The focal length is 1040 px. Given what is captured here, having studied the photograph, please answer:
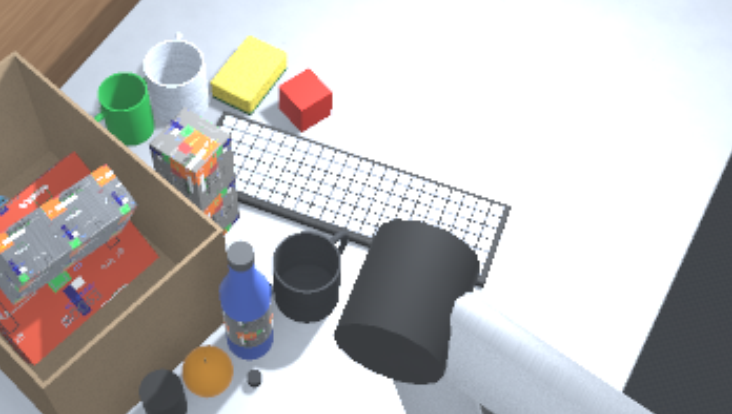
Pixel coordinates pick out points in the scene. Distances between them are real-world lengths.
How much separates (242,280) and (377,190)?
33.8cm

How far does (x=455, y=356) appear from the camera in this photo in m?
0.838

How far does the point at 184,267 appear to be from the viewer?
114.6cm

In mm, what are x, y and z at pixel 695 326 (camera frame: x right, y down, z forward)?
(659, 240, 2158)

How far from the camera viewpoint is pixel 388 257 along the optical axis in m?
0.846

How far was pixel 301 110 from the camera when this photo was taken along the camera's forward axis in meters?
1.459

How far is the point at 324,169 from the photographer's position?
1.456m

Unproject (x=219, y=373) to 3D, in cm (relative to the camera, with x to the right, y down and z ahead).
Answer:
(-17.7, 20.1, 125.5)

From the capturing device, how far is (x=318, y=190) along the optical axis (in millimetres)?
1441

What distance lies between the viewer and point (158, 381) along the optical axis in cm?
123.7

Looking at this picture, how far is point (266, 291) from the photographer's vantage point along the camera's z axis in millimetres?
1209

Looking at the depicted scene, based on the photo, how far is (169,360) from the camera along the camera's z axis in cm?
127.8

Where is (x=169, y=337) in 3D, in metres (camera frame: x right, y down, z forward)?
(-0.235, 0.156, 1.234)
